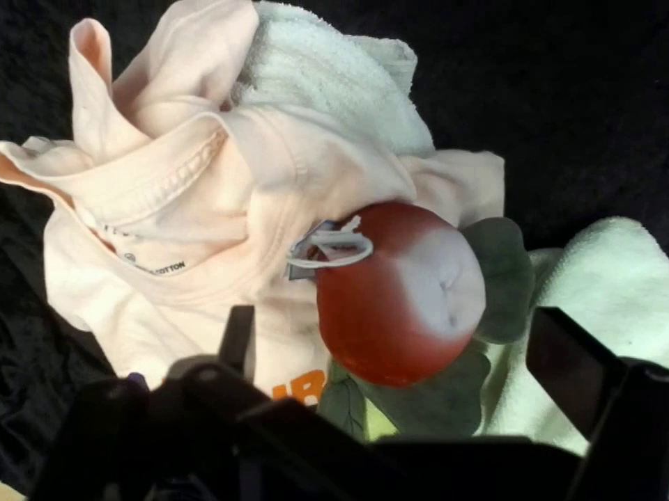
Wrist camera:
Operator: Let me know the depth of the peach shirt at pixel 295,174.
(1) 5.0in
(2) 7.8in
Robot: 2
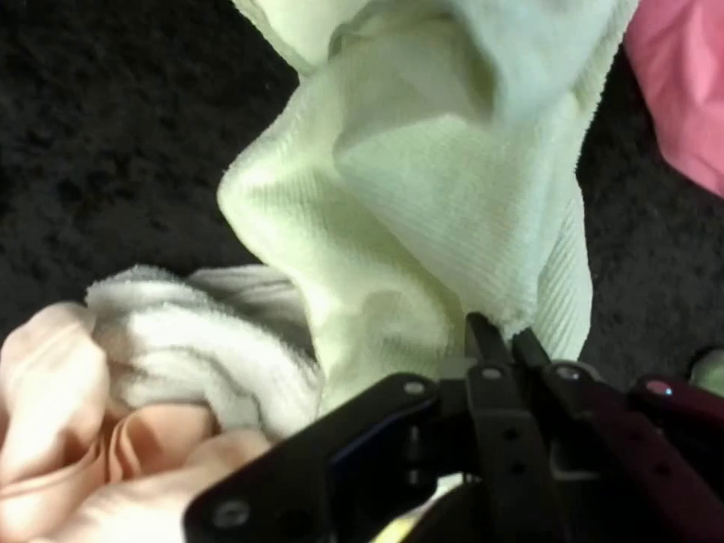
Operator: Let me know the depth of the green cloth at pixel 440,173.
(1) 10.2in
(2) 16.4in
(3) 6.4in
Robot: 3
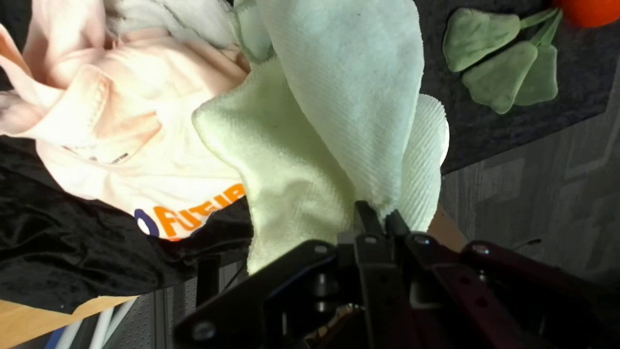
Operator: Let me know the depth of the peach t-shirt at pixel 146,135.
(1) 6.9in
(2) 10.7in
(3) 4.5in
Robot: 2
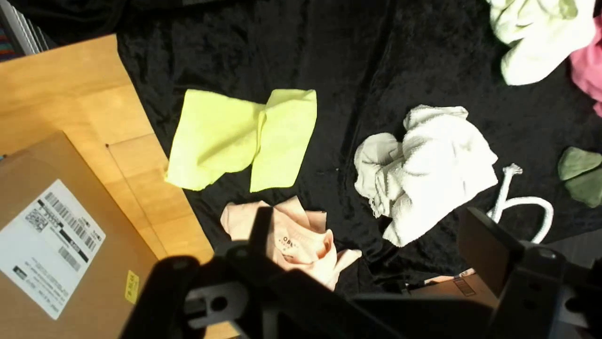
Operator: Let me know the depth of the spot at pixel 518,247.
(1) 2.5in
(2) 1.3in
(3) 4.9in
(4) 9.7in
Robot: 3
